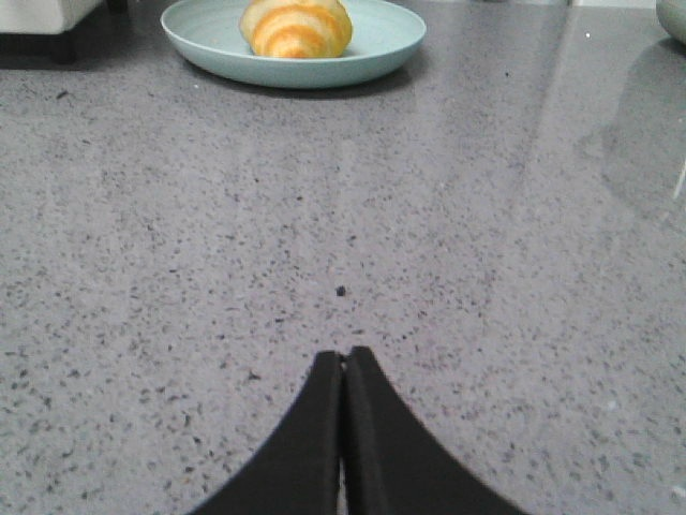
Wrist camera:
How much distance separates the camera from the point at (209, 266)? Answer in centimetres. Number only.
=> 20.7
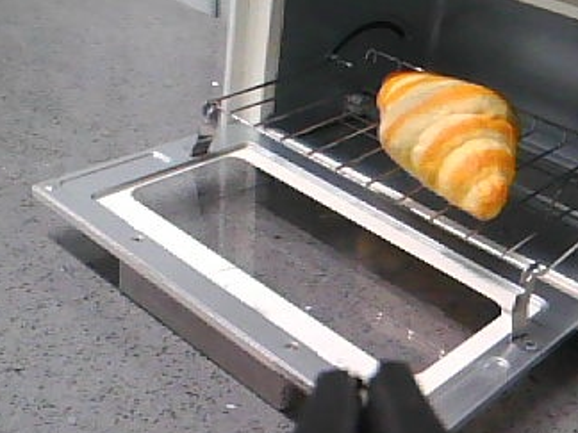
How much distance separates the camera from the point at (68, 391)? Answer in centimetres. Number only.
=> 42.0
